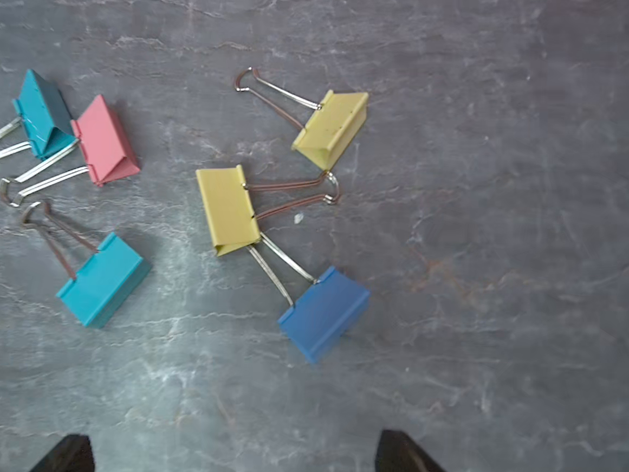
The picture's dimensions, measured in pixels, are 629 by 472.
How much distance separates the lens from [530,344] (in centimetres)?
26.0

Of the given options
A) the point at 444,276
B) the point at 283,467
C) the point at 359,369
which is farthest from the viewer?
the point at 444,276

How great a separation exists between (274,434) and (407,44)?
28.3 centimetres

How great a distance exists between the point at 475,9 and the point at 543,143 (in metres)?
0.11

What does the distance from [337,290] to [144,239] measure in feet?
0.43

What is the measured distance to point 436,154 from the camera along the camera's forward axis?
28.9cm

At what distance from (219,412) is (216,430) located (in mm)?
10

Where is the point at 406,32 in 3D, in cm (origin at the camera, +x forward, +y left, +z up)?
(31.5, -6.7, 14.7)

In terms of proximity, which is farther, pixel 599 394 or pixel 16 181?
pixel 599 394

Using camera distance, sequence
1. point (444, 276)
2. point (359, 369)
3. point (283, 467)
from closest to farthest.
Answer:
point (283, 467), point (359, 369), point (444, 276)

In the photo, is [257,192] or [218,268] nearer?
[218,268]

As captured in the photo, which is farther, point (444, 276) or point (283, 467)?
point (444, 276)

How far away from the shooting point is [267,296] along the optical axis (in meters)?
0.24

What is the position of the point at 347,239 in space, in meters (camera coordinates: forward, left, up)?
(0.258, -0.019, -0.003)

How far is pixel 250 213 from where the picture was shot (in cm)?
23.5

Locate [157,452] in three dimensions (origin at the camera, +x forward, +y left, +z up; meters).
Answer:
(0.202, 0.095, -0.124)

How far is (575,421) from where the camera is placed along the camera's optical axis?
263 mm

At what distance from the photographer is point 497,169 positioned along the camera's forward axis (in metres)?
0.29

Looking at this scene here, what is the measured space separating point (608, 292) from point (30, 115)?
0.41 meters

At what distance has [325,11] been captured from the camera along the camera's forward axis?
1.013ft

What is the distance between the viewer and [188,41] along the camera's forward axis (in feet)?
0.92

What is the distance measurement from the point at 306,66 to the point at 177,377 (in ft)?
0.76

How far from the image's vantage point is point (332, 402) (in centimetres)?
23.6
